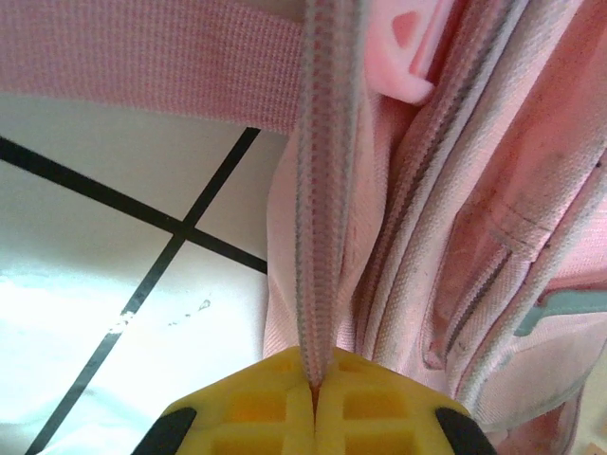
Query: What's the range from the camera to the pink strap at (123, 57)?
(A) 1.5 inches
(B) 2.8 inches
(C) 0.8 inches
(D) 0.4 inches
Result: B
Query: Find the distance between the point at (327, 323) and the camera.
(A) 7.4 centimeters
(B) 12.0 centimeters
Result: A
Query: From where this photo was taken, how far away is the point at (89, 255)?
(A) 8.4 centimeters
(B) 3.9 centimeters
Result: A
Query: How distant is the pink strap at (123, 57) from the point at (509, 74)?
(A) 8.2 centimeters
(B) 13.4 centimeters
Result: A
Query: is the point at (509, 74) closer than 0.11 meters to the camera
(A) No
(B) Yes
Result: B
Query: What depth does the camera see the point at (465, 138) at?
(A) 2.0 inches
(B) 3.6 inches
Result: B
